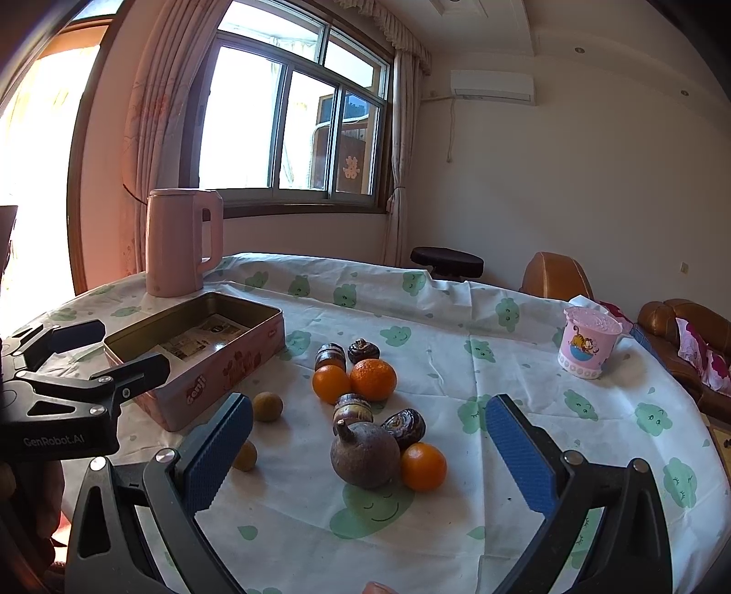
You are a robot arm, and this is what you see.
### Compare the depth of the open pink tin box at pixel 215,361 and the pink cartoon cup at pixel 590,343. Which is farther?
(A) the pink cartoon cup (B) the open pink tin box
A

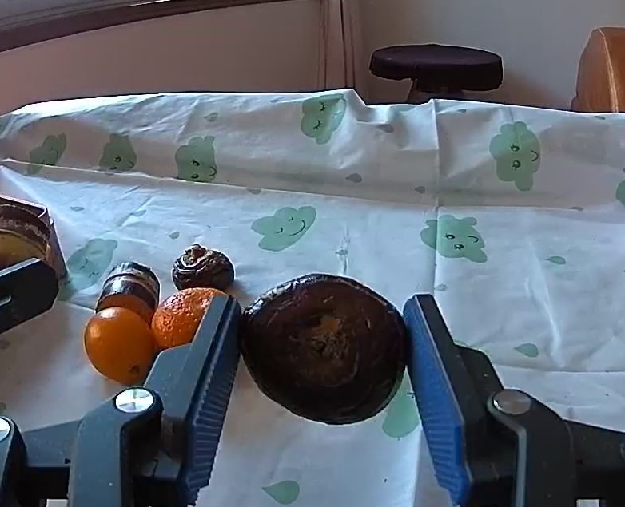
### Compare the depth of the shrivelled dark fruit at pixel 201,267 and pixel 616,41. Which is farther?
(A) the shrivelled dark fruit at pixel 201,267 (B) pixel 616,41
B

